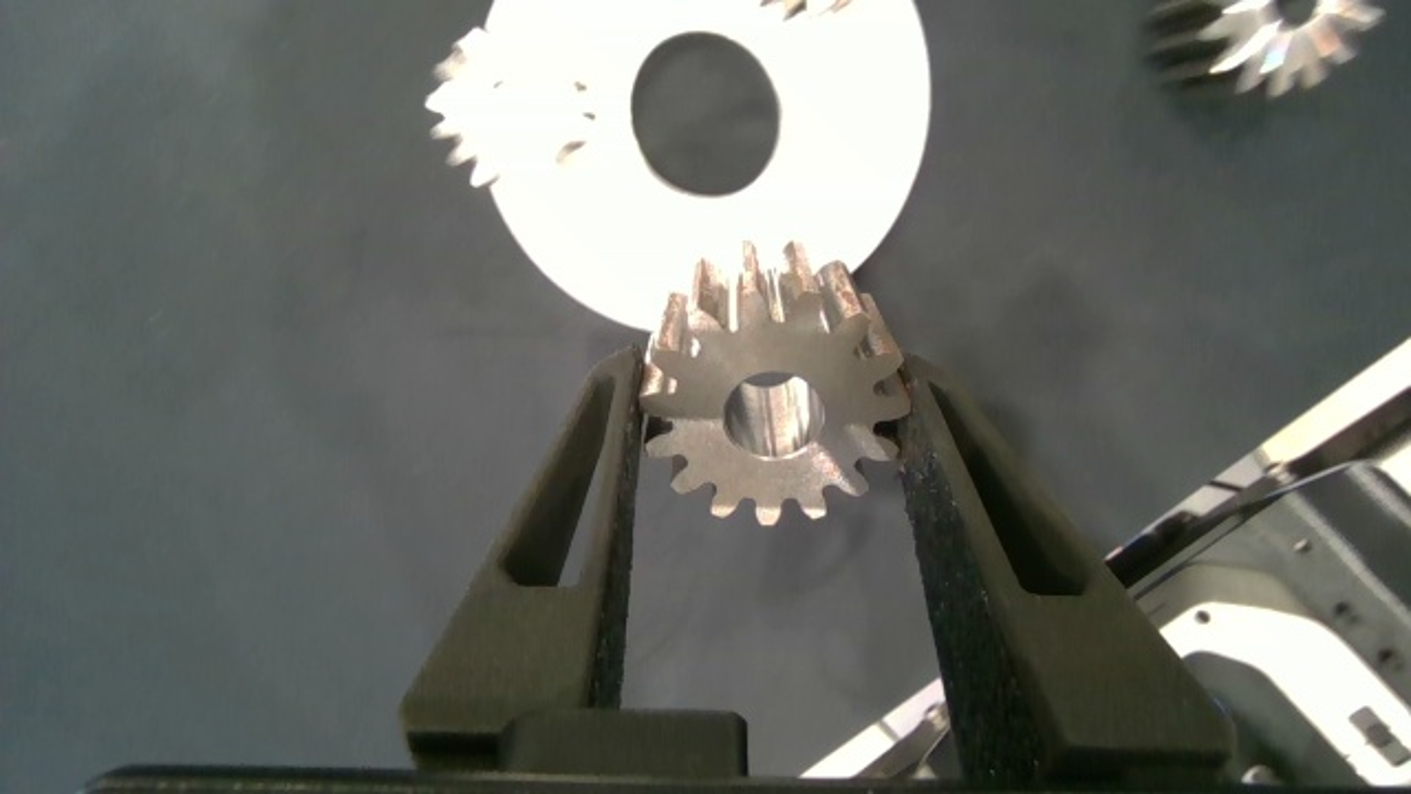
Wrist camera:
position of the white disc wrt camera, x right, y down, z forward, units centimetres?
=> [-3.0, -5.4, 23.3]
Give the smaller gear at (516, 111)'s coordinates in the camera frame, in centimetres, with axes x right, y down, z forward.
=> [-5.1, -7.7, 19.3]
